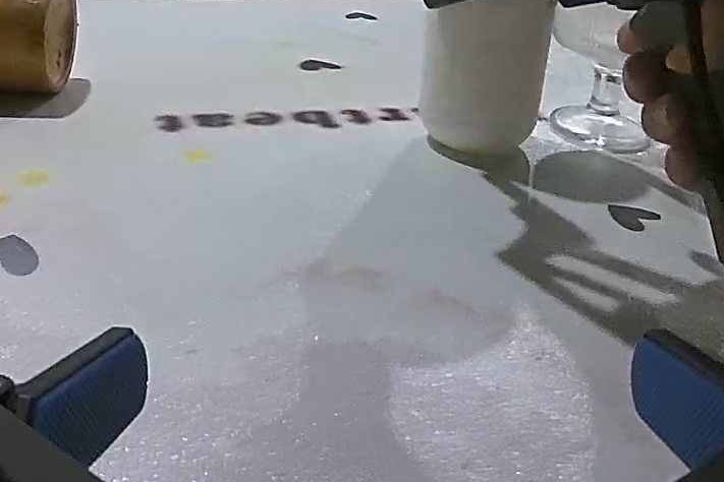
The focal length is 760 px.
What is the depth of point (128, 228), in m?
0.271
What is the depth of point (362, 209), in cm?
30.5
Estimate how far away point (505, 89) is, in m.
0.357
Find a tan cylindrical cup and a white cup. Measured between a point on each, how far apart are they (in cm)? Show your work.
Tan cylindrical cup: pixel (3, 25), depth ~ 36.3 cm
White cup: pixel (490, 44), depth ~ 34.5 cm
Gap in the image plane ~ 25.1 cm
Depth gap = 36.3 - 34.5 = 1.8 cm
Straight-line distance = sqrt(gap in the image plane**2 + depth gap**2) = sqrt(25.1**2 + 1.8**2) = 25.2 cm
